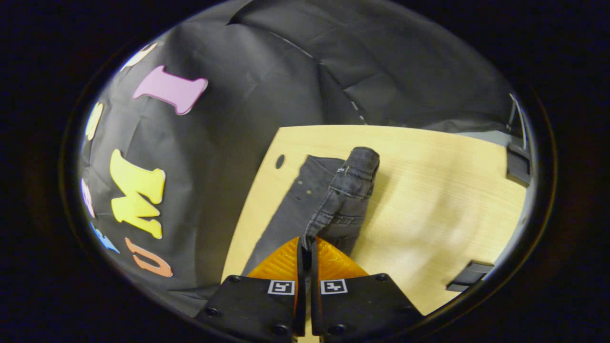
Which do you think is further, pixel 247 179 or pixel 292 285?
pixel 247 179

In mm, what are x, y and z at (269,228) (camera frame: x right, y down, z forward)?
(-110, 179, 421)

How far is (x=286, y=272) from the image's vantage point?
8.0 cm

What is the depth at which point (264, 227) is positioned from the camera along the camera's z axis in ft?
1.482

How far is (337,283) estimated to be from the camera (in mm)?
62

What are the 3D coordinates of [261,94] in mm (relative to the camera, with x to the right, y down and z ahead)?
(-182, -380, 531)

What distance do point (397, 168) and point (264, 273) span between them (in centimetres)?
23.9

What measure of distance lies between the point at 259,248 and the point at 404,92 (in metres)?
0.991

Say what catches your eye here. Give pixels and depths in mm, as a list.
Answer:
- jeans (296, 205): 362 mm
- table (428, 190): 167 mm

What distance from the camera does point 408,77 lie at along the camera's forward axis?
44.5cm

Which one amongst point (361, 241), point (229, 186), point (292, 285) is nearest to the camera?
point (292, 285)

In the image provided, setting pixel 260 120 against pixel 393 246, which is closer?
pixel 393 246

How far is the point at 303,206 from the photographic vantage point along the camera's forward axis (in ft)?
1.112

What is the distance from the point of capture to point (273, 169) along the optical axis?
1.758 ft

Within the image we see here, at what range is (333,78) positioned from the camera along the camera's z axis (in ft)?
2.040

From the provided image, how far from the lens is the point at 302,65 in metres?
0.516

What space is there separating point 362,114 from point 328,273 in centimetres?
92.5

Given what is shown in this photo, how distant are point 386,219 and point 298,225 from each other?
195 mm
